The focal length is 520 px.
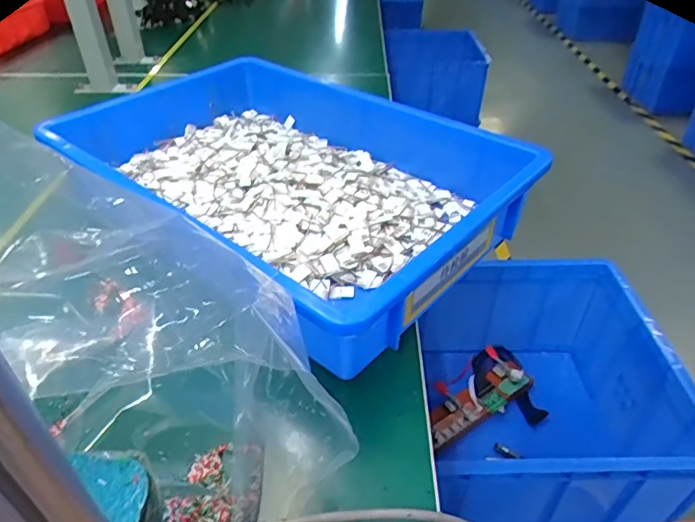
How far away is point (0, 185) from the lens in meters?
0.468

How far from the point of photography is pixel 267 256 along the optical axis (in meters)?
0.453

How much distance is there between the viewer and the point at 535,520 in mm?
758

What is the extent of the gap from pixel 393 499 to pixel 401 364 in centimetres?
10.2

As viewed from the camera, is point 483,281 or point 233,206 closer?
point 233,206

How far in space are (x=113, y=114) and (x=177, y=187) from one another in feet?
0.394

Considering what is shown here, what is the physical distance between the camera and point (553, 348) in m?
1.066

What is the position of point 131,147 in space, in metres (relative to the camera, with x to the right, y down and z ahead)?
(-0.250, -0.131, 0.602)

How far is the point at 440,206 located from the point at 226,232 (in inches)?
8.44

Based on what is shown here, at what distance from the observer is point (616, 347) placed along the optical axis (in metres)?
0.923

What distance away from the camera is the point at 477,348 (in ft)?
3.466

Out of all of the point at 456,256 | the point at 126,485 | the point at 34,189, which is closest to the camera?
the point at 126,485

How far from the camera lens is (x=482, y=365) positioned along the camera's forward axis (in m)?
1.049

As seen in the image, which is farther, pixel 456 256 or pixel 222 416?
pixel 456 256

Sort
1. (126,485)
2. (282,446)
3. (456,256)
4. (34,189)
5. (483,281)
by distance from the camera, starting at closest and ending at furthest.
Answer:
(126,485), (282,446), (456,256), (34,189), (483,281)

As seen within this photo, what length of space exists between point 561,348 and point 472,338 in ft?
0.622

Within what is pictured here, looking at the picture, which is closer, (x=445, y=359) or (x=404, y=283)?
(x=404, y=283)

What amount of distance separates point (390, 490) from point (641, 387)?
682mm

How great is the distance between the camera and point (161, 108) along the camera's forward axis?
0.621 m

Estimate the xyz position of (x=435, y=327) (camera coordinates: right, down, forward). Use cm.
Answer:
(17.5, 13.2, 103.7)

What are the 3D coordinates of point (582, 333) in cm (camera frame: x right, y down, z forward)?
(47.1, 14.5, 104.1)

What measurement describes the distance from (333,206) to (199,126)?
27.7 centimetres

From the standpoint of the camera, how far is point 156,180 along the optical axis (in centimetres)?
56.1
